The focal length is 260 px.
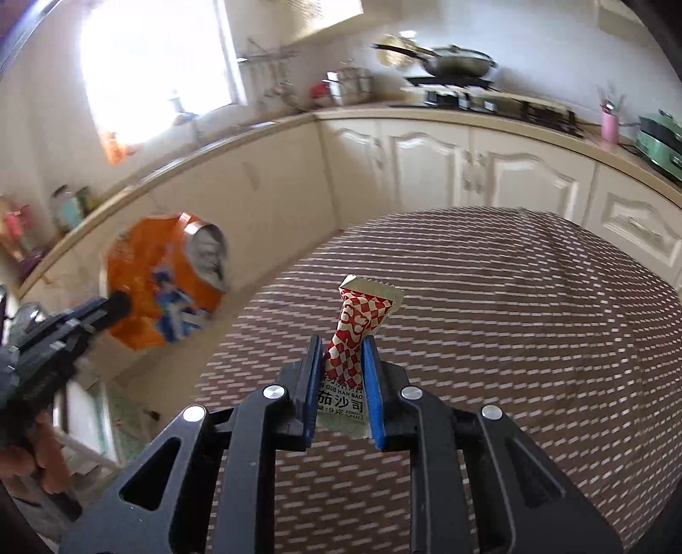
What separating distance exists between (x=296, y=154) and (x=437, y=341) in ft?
3.958

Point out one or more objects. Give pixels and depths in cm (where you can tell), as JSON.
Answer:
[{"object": "can", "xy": [162, 281]}, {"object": "red-and-white checked sauce sachet", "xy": [362, 315], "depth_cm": 12.2}, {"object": "brown patterned cloth", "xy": [512, 320], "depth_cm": 18.4}]

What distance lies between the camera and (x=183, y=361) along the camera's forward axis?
1074 mm

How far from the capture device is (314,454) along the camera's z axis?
137 mm

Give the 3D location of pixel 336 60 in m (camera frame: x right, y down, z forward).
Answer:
(-0.021, -1.511, 1.354)

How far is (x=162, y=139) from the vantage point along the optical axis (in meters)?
1.096

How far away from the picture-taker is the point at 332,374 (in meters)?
0.107

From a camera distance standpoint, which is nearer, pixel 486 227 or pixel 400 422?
pixel 400 422

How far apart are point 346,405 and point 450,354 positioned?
0.364 ft

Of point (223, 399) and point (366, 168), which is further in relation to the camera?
point (366, 168)

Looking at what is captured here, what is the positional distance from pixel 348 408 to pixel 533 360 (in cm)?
15.2

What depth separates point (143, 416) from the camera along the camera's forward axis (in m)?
0.718

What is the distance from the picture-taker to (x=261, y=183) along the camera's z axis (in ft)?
3.654

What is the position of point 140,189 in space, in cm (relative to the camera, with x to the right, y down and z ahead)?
(-77.3, -34.5, 76.4)

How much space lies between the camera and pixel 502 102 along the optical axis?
663 millimetres

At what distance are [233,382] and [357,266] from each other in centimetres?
17.0

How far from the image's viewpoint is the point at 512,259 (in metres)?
0.238

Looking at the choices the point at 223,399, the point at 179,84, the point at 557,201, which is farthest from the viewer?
the point at 179,84
